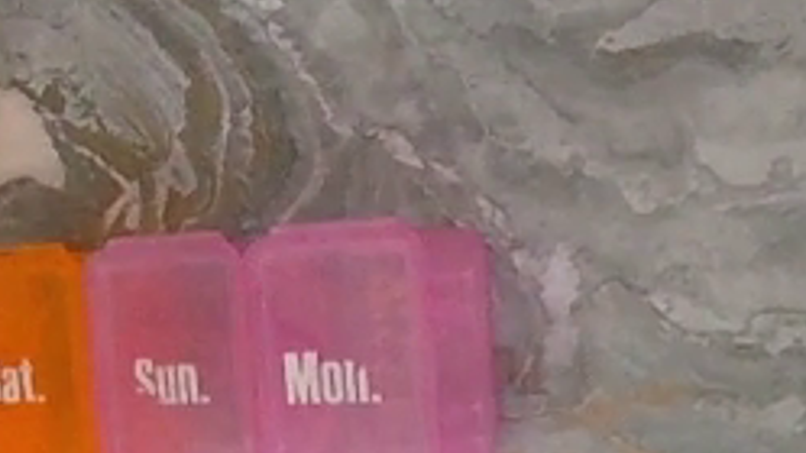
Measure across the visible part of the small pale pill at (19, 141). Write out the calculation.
True span ≈ 1.6 cm
Endpoints: (19, 88), (19, 179)
Span in the image = 179 - 88 = 91 px
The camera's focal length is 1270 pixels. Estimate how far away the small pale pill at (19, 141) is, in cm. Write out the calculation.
Distance from the camera = focal length · true span / span in the image = 1270 · 1.6 / 91 = 22.3 cm
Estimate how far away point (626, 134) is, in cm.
17.2
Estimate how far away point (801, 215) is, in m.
0.16
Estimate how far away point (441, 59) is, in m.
0.18
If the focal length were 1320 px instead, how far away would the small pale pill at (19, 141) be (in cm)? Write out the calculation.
Distance from the camera = focal length · true span / span in the image = 1320 · 1.6 / 91 = 23.2 cm
